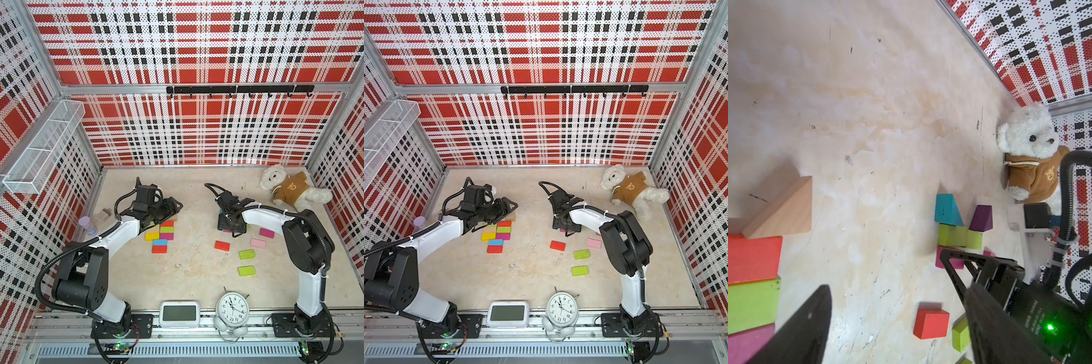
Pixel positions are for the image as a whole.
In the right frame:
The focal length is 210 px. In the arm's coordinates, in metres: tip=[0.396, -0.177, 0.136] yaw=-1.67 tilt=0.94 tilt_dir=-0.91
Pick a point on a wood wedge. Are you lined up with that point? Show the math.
Wood wedge: at (784, 211)
Where the gripper would land if lowered straight down: (802, 253)
Offset right in the picture ≈ -0.025 m
Offset up in the picture ≈ 0.036 m
Picture right, in the arm's axes = (cos(yaw), sin(yaw)) = (cos(-1.67), sin(-1.67)) = (-0.099, -0.995)
Picture up, in the arm's axes = (-sin(yaw), cos(yaw)) = (0.995, -0.099)
Move = offset right · picture right + offset up · picture up = -0.025 · (-0.099, -0.995) + 0.036 · (0.995, -0.099) = (0.038, 0.021) m
Goal = tip + move = (0.396, -0.177) + (0.038, 0.021) = (0.434, -0.156) m
Length of the move = √(0.038² + 0.021²) = 0.043 m
Lined up (within 0.02 m)? 0.043 ≥ 0.02, so no
